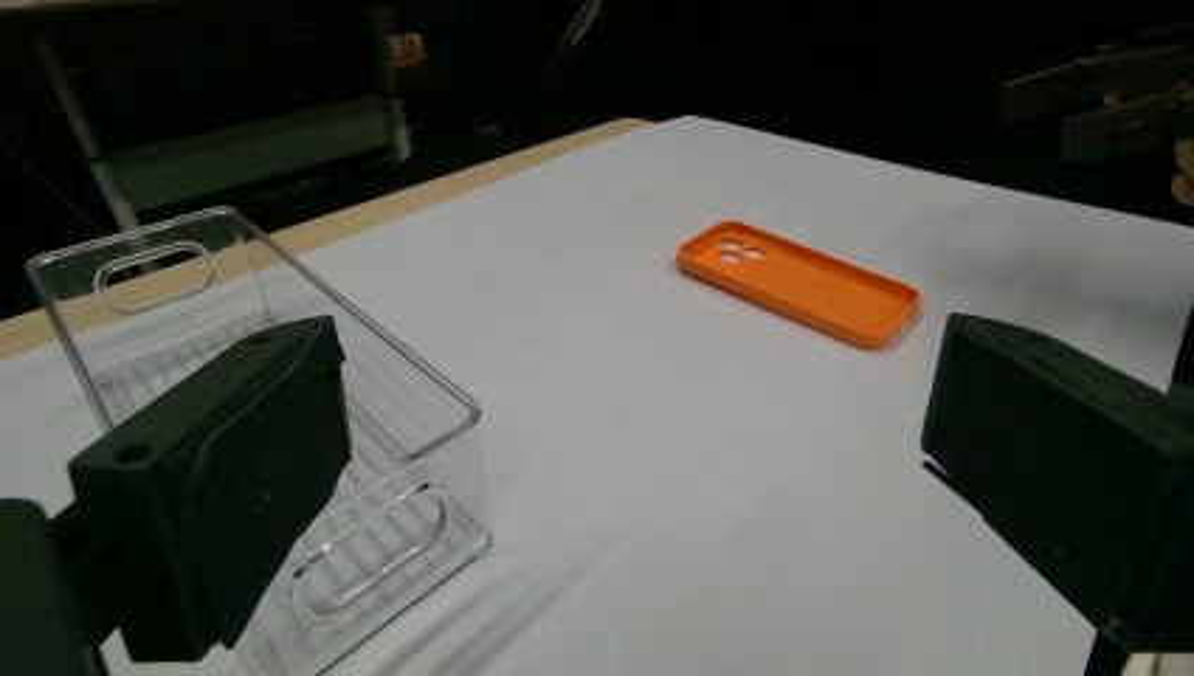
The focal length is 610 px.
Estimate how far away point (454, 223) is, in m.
0.50
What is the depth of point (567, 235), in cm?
48.7
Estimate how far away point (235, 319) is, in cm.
38.4
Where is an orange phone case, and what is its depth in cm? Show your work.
Location: (801, 283)
Edges: (687, 242), (909, 326)
Apparent span = sqrt((909 - 687)**2 + (326 - 242)**2) = 237 px
Real span ~ 15.9 cm
Distance from the camera = focal length * real span / apparent span = 610 * 15.9 / 237 = 40.9 cm
